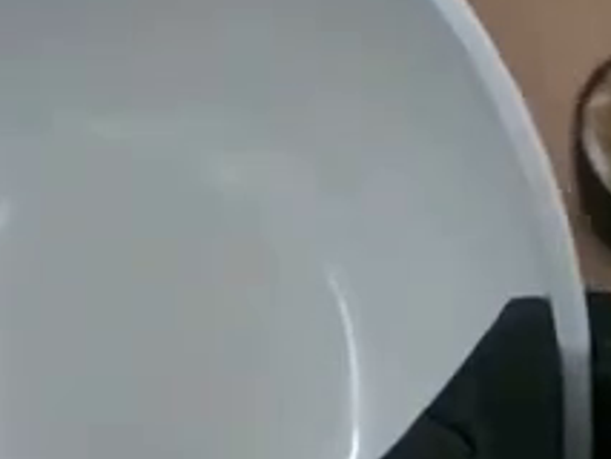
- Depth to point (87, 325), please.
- about 6.0 inches
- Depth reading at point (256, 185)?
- about 5.7 inches
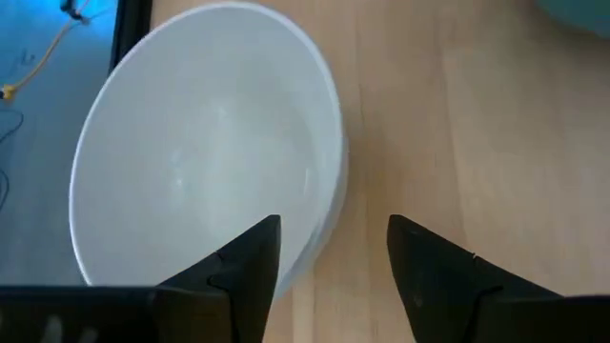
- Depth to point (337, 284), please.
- about 6.7 inches
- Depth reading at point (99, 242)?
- about 6.2 inches
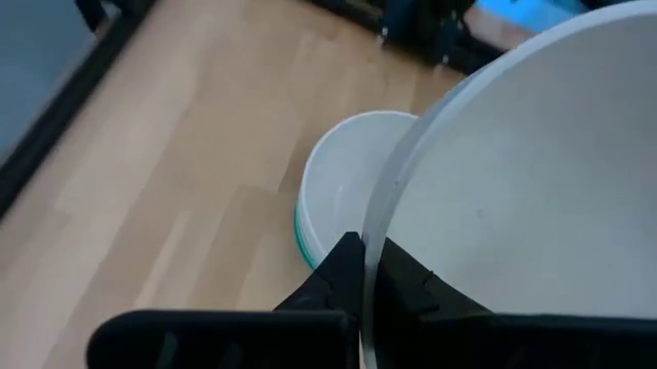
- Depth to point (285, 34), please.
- about 19.2 inches
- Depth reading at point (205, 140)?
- about 15.9 inches
